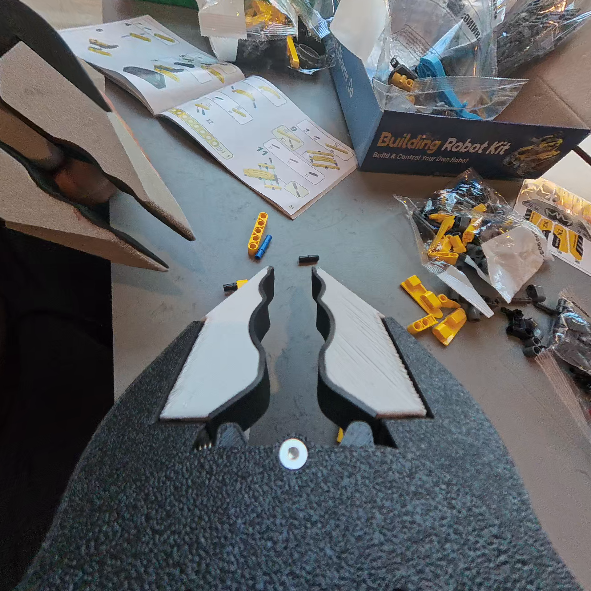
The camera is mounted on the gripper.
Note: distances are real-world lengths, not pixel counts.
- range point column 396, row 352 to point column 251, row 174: 21.5cm.
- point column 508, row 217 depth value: 22.1cm.
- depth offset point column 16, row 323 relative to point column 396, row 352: 15.4cm.
